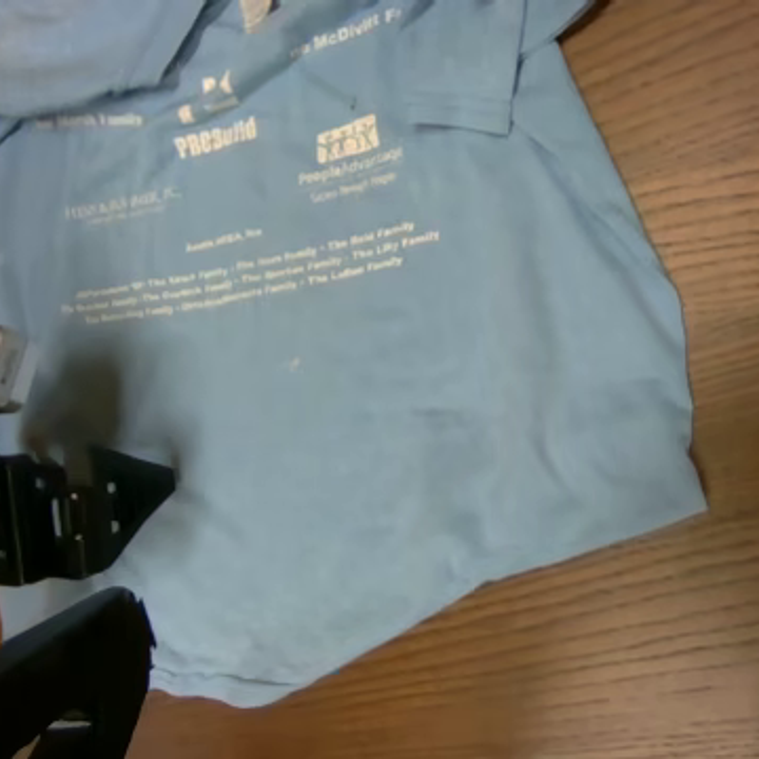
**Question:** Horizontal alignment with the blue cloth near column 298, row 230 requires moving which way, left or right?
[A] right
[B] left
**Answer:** B

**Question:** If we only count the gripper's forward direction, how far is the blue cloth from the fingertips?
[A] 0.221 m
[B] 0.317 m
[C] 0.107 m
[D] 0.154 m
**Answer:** B

